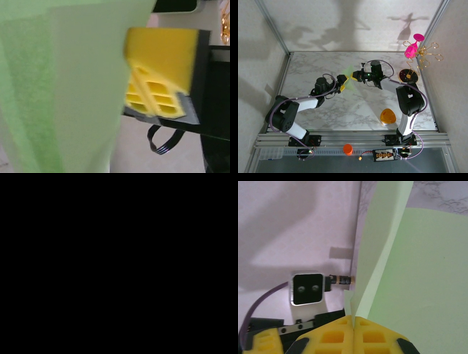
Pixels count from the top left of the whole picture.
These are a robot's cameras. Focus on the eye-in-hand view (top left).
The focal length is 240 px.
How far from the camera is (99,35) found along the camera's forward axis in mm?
100

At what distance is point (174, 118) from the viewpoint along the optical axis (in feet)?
0.49

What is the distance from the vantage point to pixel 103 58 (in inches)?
4.04

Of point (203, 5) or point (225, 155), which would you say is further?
point (225, 155)

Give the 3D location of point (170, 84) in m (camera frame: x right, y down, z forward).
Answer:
(0.026, -0.001, 0.117)

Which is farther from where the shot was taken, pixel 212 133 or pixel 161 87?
pixel 212 133

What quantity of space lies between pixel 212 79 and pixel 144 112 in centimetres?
5.4

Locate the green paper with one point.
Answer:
(48,39)

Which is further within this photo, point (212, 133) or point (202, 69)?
point (212, 133)

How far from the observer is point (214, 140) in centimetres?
24.5

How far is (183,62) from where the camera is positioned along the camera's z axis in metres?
0.12

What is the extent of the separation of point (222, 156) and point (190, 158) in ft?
1.64

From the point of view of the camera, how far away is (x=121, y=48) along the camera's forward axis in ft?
0.38

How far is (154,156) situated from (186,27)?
1.964ft

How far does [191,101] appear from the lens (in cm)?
12.4

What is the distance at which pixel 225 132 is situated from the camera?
15.7cm

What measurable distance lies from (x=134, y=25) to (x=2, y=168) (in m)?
0.23

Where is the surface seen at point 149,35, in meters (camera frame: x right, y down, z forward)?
(0.016, -0.024, 0.116)
